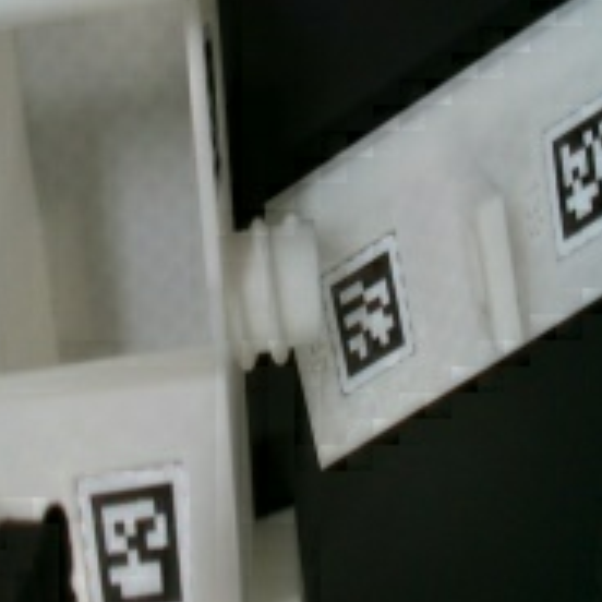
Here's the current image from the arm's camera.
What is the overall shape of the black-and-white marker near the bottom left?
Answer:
Roughly square
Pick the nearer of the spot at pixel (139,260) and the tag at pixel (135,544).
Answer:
The tag at pixel (135,544)
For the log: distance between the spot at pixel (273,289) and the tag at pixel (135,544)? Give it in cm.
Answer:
5.0 cm
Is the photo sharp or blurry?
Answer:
Somewhat blurry
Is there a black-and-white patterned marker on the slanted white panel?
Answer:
Yes
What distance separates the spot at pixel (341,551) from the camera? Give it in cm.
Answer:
20.1 cm
